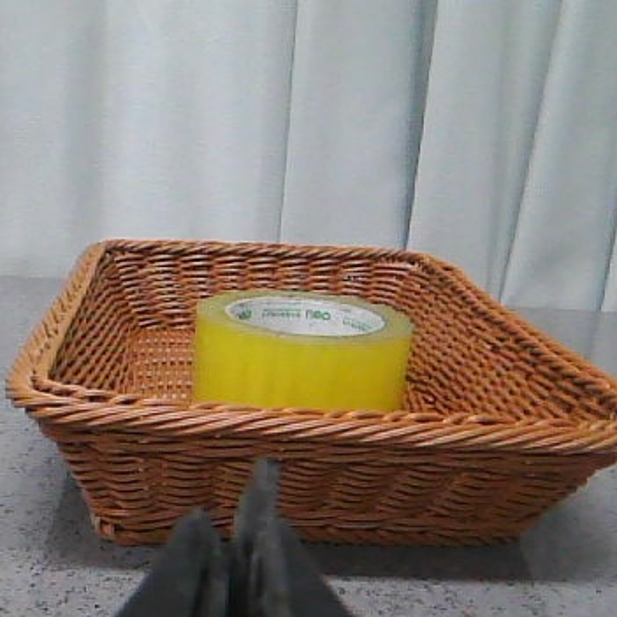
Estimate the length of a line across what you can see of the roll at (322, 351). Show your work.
Actual size: about 10.5 cm
Endpoints: (193, 346), (407, 355)
Size in the image = sqrt((407 - 193)^2 + (355 - 346)^2) = 214 px
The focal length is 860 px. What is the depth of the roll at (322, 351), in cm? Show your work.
Depth = focal length * actual size / size in the image = 860 * 10.5 / 214 = 42.2 cm
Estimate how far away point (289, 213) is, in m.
0.765
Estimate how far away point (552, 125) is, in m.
0.750
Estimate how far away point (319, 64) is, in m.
0.722
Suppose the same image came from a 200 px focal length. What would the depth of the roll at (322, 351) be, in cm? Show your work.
Depth = focal length * actual size / size in the image = 200 * 10.5 / 214 = 9.8 cm
